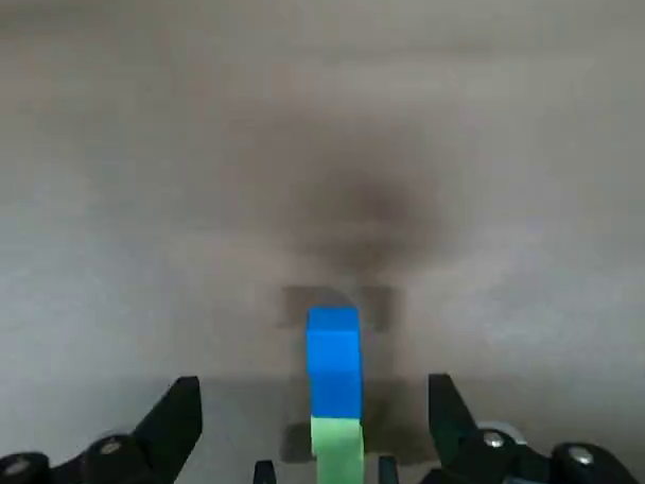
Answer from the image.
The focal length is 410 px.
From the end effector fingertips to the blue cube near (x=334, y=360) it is 2.6 cm.
